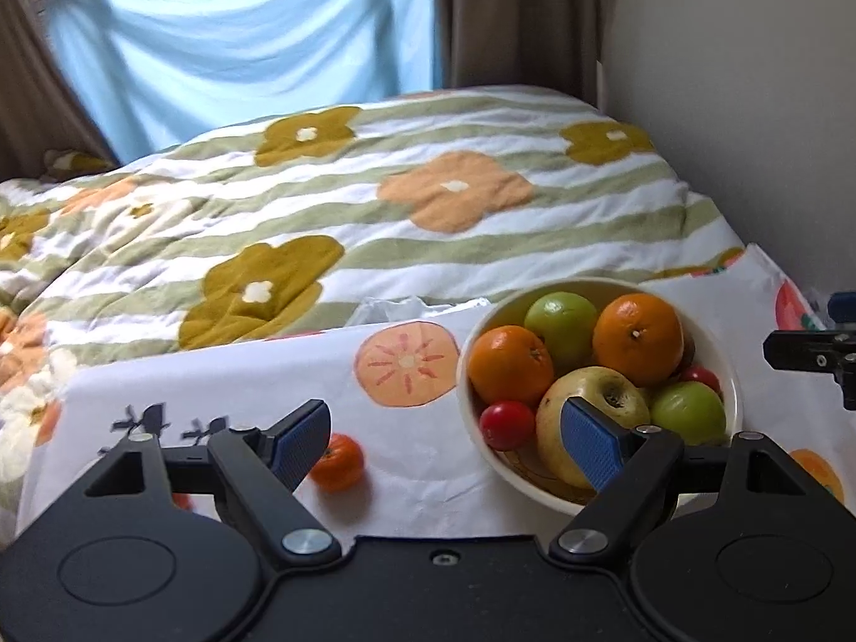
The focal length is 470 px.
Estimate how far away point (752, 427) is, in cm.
29.2
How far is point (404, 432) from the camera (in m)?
0.317
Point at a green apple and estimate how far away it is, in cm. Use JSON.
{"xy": [688, 408], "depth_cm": 25.4}
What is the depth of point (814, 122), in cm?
62.6
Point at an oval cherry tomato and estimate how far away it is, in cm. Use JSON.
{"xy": [507, 425], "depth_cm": 26.3}
